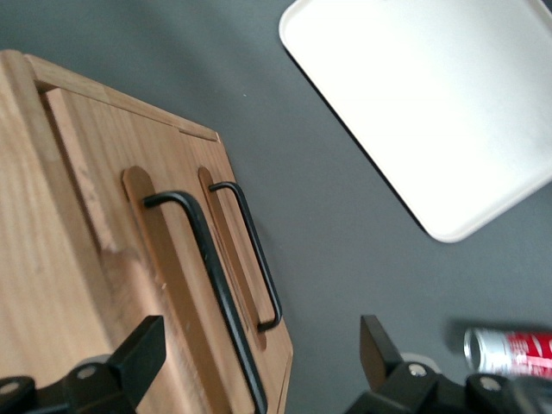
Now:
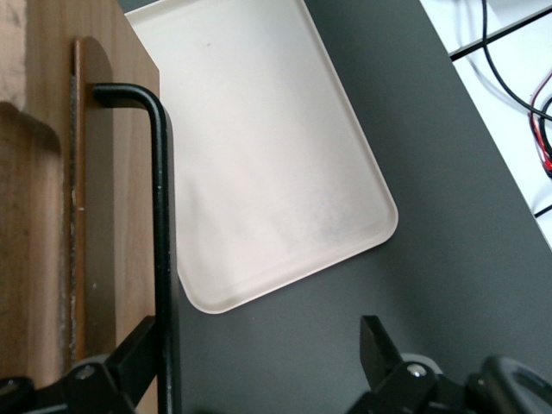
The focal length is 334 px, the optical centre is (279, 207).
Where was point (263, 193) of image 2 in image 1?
[471, 127]
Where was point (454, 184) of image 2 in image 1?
out of view
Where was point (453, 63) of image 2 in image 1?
out of view
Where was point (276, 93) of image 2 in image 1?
[464, 26]
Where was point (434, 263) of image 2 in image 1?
out of view
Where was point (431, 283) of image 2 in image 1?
out of view
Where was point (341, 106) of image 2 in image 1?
[538, 17]
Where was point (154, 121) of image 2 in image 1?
moved
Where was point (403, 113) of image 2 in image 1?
out of view
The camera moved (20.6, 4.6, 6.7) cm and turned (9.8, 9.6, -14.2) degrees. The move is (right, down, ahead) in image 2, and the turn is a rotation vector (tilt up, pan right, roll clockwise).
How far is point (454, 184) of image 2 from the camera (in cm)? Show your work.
Match in image 1: out of view, so can't triangulate
Depth ≈ 42.1 cm
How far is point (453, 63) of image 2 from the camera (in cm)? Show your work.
Match in image 1: out of view, so can't triangulate
Depth ≈ 43.4 cm
